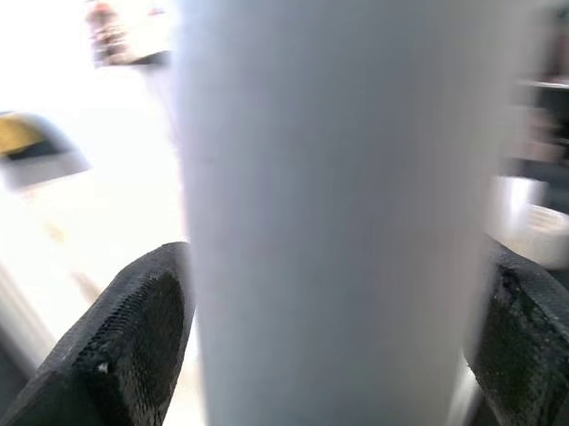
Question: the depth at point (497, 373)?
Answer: 73 millimeters

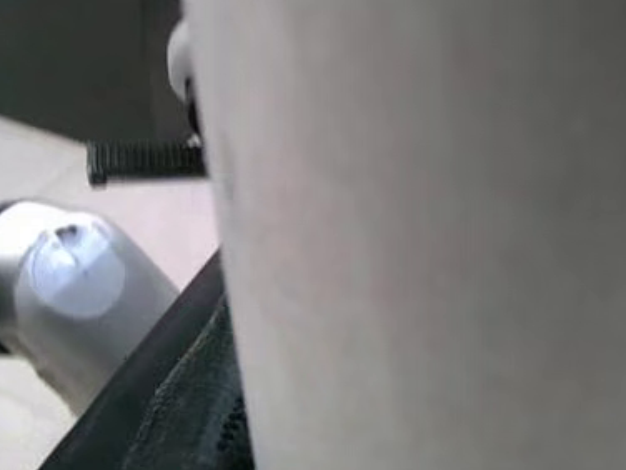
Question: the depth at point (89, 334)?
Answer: 350 millimeters

